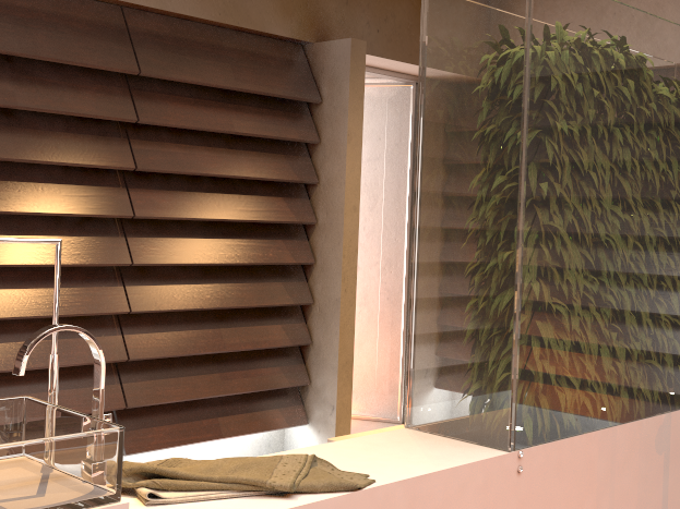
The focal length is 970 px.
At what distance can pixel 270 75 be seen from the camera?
4372 mm

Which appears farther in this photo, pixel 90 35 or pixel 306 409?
pixel 306 409

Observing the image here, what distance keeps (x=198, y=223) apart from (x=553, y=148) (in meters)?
2.10

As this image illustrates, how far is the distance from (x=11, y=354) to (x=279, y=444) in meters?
1.54

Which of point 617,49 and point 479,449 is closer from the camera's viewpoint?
point 479,449

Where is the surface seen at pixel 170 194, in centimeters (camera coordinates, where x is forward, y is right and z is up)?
(405, -70, 25)

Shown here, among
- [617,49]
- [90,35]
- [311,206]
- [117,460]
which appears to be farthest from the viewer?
[311,206]

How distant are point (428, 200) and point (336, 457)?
72cm

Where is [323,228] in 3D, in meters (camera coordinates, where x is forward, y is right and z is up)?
(4.53, -0.08, 0.12)

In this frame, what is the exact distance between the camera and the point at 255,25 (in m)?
4.34

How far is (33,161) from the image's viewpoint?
11.7 ft

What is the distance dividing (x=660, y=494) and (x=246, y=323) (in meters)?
2.04

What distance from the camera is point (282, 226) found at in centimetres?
453

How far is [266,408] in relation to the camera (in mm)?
4472

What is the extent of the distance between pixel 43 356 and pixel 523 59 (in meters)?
2.20

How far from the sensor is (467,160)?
2.48 m

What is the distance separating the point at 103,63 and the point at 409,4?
75.0 inches

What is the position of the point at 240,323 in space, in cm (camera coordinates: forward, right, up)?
(435, -44, -30)

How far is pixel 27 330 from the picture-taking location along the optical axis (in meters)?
3.67

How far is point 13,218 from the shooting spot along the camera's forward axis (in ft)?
11.9

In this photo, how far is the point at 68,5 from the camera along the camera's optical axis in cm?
377

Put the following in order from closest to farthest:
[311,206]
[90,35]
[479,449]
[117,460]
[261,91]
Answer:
1. [117,460]
2. [479,449]
3. [90,35]
4. [261,91]
5. [311,206]

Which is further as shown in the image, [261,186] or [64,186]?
[261,186]
